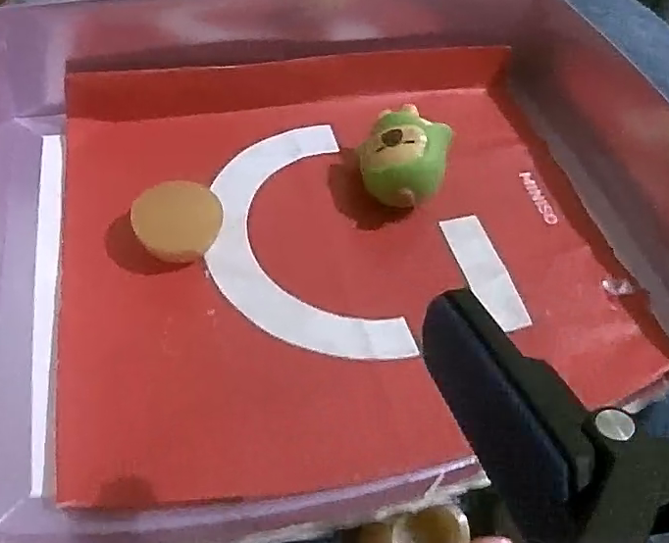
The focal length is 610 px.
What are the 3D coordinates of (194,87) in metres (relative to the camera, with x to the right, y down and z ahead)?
(-0.070, -0.093, 0.289)

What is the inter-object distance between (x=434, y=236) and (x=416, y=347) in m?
0.062

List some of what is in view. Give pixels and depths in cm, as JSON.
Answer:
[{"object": "red sheet", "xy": [275, 407], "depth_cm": 21.6}]

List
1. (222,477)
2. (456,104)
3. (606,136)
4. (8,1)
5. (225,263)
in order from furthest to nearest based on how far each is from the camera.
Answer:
(8,1) > (456,104) > (606,136) > (225,263) > (222,477)

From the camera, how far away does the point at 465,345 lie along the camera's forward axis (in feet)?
0.346

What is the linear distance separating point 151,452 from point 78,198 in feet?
0.417

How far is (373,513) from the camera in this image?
0.161m

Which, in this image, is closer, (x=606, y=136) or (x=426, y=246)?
(x=426, y=246)

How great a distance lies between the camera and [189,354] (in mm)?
222

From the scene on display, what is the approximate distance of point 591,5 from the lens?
48.3 centimetres

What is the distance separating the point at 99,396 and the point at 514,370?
157mm

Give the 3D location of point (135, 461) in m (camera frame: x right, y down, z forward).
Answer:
(-0.062, 0.066, 0.191)

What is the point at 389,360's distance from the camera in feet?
0.774

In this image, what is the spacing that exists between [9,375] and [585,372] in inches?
8.95

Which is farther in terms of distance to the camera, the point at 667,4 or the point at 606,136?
the point at 667,4

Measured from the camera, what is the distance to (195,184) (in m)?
0.252

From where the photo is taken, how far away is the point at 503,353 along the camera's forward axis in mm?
99

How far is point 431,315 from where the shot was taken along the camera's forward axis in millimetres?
119
